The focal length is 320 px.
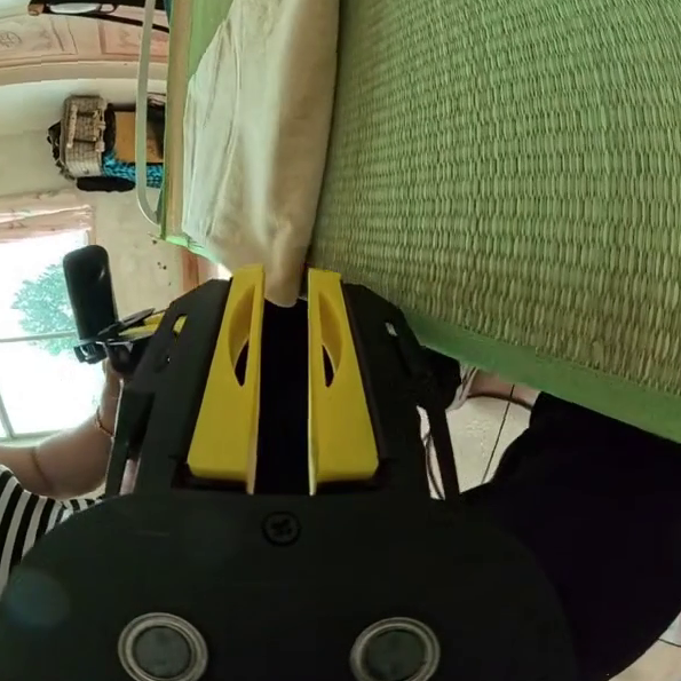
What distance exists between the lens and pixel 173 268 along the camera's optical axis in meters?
2.57

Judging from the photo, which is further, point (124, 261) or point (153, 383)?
point (124, 261)

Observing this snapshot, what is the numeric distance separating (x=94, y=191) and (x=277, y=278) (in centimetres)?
281.1

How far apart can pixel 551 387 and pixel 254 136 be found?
0.23 m

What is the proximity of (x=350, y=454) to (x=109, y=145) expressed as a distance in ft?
7.70

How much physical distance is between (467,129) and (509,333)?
80 mm

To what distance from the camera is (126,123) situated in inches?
56.91

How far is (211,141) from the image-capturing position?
0.924ft

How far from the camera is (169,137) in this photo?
23.92 inches

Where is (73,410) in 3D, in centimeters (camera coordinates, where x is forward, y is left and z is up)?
(269.3, 278.7, -89.4)

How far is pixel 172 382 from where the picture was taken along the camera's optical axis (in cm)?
7.2

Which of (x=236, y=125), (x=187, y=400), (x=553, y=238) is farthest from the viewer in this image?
(x=236, y=125)

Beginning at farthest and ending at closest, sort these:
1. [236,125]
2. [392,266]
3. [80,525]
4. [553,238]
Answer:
[236,125], [392,266], [553,238], [80,525]

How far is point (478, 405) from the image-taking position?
0.71 meters

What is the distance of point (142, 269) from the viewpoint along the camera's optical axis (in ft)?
7.93

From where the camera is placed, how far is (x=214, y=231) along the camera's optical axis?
257 millimetres

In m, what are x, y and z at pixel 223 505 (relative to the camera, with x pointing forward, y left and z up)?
(0.051, 0.019, -0.030)

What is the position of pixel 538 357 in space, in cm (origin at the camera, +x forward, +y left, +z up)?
(10.3, -6.9, -0.8)

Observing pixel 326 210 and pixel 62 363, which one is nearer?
pixel 326 210

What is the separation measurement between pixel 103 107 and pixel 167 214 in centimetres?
157.8

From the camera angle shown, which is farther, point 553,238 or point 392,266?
point 392,266

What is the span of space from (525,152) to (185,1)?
884 mm

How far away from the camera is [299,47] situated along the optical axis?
0.14 meters
